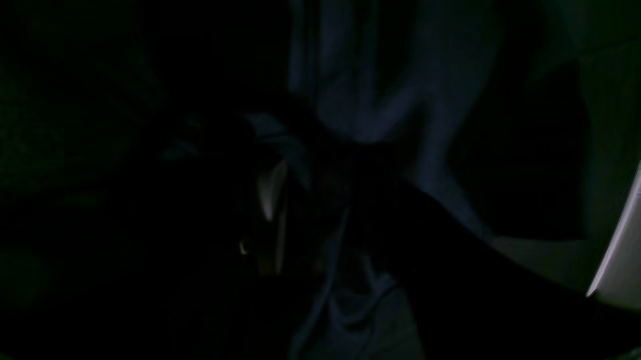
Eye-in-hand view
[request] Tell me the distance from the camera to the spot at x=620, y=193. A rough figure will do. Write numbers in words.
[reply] forty-two centimetres
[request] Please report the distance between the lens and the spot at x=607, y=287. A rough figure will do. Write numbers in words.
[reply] fifty-seven centimetres
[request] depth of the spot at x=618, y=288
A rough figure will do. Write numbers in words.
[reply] fifty-five centimetres
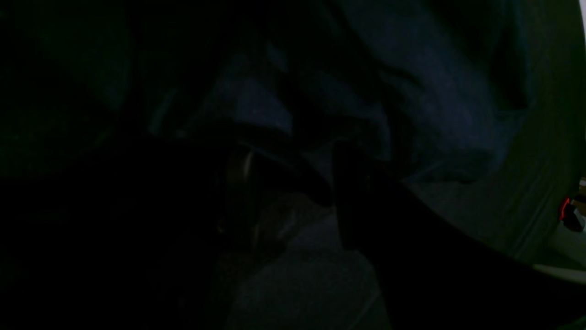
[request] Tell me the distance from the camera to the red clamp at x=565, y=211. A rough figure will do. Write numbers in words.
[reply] forty-seven centimetres
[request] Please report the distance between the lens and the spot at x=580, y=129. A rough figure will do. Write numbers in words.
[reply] forty centimetres
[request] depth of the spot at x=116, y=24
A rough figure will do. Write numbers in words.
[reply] nine centimetres
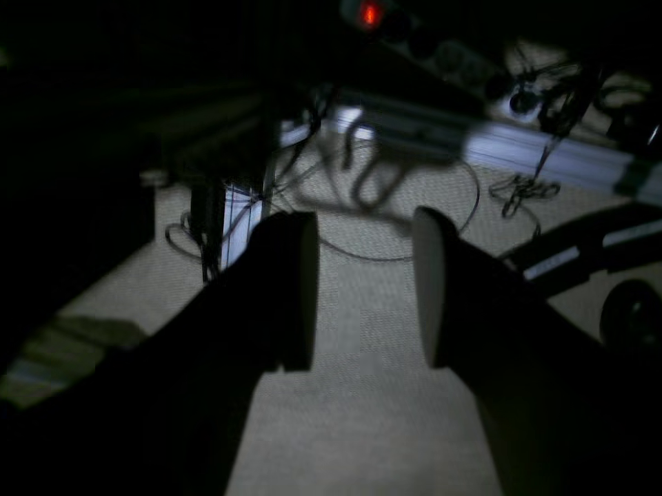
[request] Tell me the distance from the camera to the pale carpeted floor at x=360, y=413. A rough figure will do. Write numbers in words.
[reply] one hundred eight centimetres
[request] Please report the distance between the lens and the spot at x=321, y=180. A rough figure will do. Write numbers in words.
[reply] seventy-eight centimetres
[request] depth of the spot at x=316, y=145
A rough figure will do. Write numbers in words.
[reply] seventy-four centimetres
